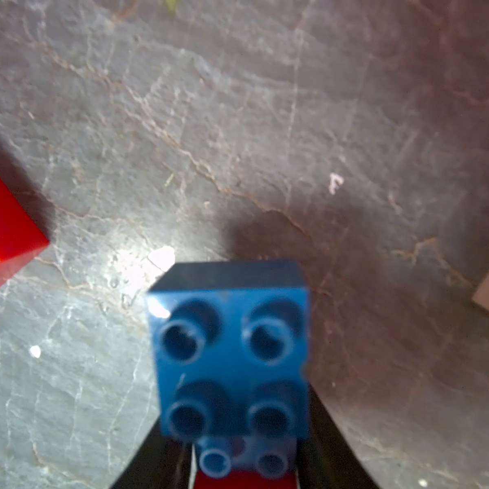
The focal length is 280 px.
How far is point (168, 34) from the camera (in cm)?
7.8
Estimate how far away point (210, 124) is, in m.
0.082
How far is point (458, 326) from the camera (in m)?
0.091
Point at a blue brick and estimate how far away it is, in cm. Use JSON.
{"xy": [216, 450], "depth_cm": 6.7}
